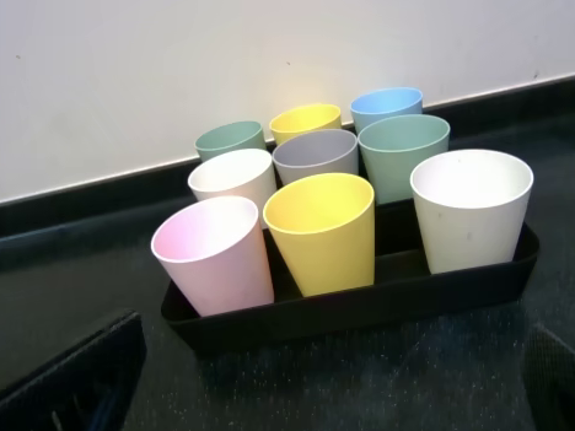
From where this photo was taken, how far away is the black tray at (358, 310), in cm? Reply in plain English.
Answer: From where the picture was taken, the black tray at (358, 310) is about 26.9 cm away.
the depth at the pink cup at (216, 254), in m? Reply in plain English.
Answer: Along the camera's viewing axis, the pink cup at (216, 254) is 0.249 m out.
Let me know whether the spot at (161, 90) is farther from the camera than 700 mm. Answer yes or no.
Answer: No.
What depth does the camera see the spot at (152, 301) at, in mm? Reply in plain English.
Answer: Seen from the camera, the spot at (152, 301) lies at a depth of 372 mm.
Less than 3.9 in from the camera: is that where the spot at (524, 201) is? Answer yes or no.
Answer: No.
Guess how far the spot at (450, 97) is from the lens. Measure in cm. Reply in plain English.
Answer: The distance between the lens and the spot at (450, 97) is 49.7 cm.
